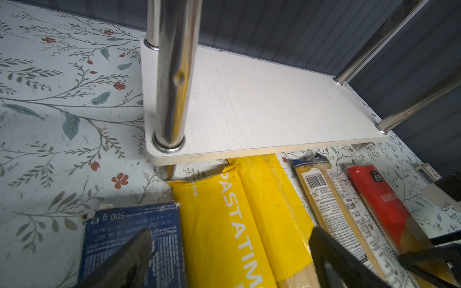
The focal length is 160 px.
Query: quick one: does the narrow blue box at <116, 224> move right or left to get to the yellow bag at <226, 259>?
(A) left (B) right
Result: B
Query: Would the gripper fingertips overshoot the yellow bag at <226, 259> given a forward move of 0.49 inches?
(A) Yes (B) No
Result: B
